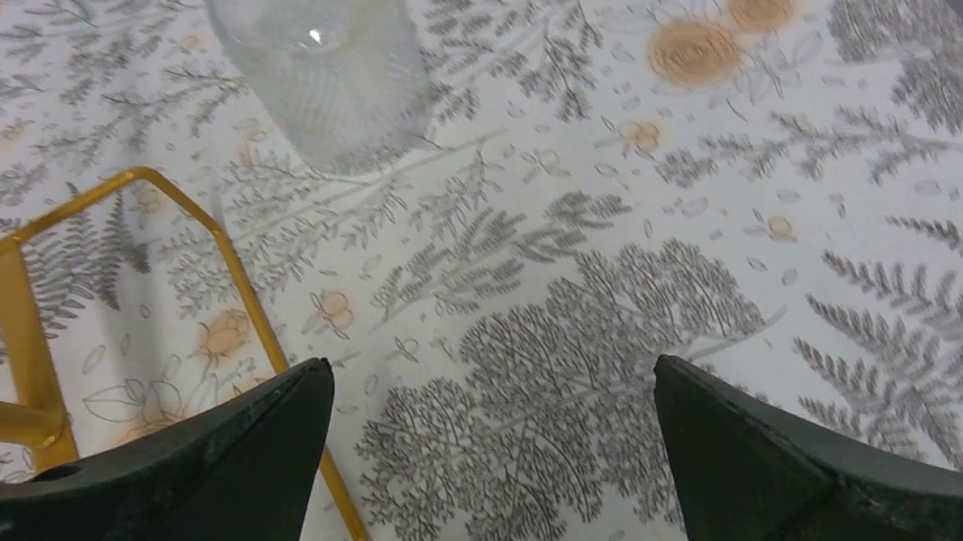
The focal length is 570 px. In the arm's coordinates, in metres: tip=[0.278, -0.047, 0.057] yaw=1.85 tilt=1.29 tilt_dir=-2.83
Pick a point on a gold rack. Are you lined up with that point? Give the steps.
Gold rack: pixel (29, 422)
Where the gripper would land, going straight down: (510, 415)
Gap right in the image ≈ -0.129 m
Gap up in the image ≈ -0.011 m
Image right, in the arm's axes = (cos(yaw), sin(yaw)) = (cos(1.85), sin(1.85)) = (-0.276, 0.961)
Image up, in the arm's axes = (-sin(yaw), cos(yaw)) = (-0.961, -0.276)
Move = gap right × image right + gap up × image up = -0.129 × (-0.276, 0.961) + (-0.011) × (-0.961, -0.276) = (0.046, -0.121) m
Goal = tip + move = (0.278, -0.047) + (0.046, -0.121) = (0.324, -0.168) m
Length of the move = √(0.046² + (-0.121)²) = 0.129 m
Lined up (within 0.02 m)? 0.129 ≥ 0.02, so no
